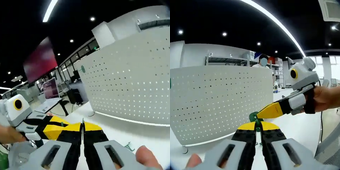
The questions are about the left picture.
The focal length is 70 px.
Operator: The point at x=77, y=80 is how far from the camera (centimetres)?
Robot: Roughly 295.4 centimetres.
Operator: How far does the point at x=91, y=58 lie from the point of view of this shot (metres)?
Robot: Somewhere near 0.353 metres.
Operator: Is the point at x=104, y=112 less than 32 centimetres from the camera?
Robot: no
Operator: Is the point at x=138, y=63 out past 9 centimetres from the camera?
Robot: yes
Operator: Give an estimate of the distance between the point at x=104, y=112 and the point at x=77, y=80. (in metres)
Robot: Roughly 2.575 metres in a straight line.
